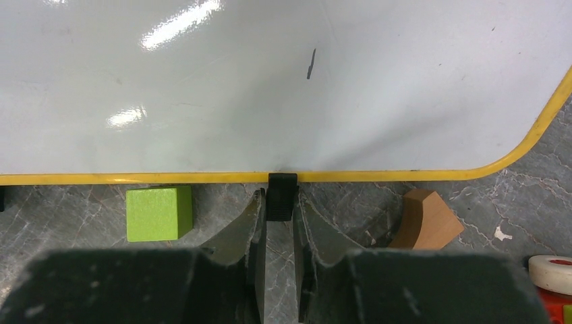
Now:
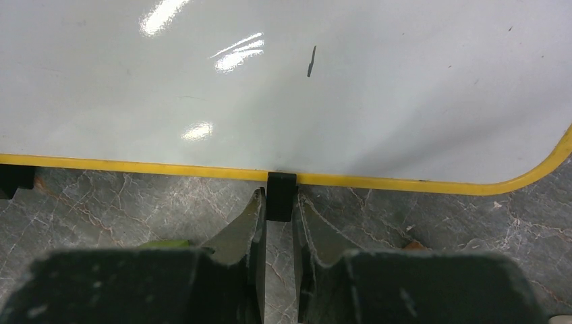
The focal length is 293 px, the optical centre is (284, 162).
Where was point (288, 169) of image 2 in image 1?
moved
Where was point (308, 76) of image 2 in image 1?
moved
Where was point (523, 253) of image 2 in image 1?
[509, 200]
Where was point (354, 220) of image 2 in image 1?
hidden
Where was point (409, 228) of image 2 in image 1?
hidden
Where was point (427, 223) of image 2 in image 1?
hidden
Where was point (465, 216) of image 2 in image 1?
hidden
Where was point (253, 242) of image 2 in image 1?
on the gripper
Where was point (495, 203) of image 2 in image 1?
hidden
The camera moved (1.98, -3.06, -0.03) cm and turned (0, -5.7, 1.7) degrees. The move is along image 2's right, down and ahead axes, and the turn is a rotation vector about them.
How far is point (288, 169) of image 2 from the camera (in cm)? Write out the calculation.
Match in image 1: it moved, so can't triangulate
Estimated depth: about 16.0 cm
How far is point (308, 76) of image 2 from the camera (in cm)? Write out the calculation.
Match in image 1: it moved, so can't triangulate
Estimated depth: about 14.4 cm
